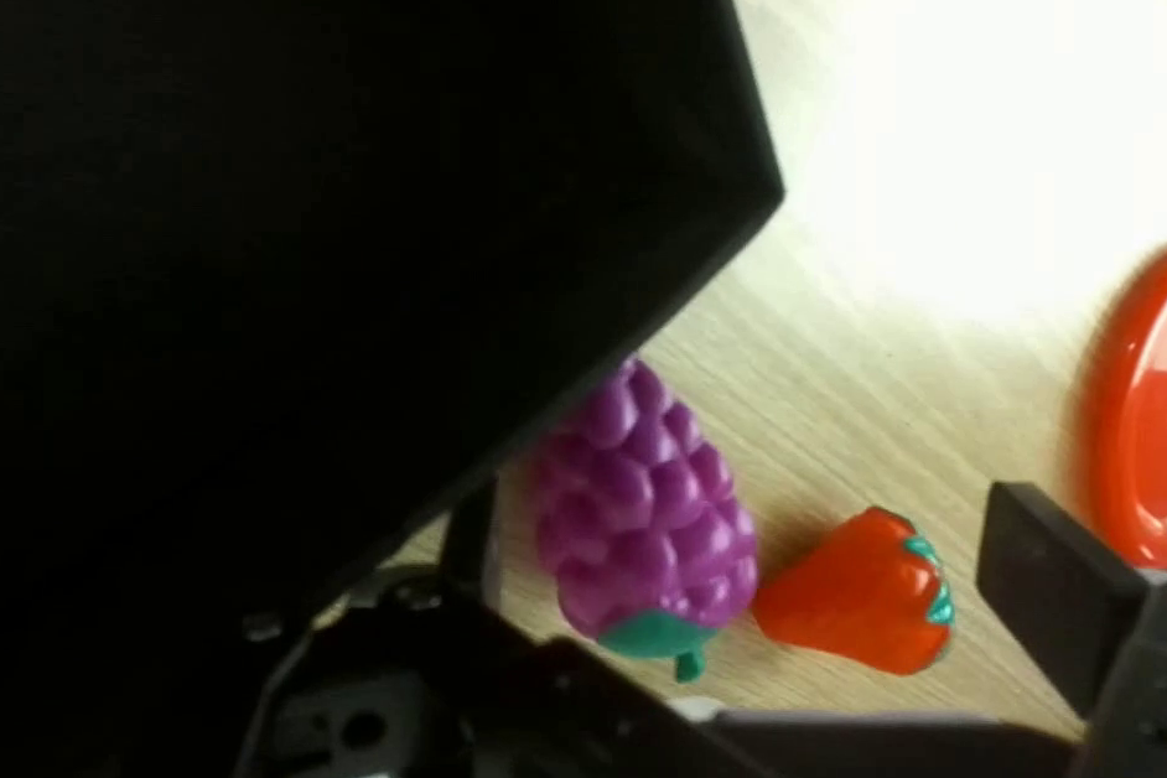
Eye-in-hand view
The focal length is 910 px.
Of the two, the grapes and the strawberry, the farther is the strawberry.
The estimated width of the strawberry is 4 centimetres.
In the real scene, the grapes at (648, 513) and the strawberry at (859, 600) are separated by 9 centimetres, point to point.
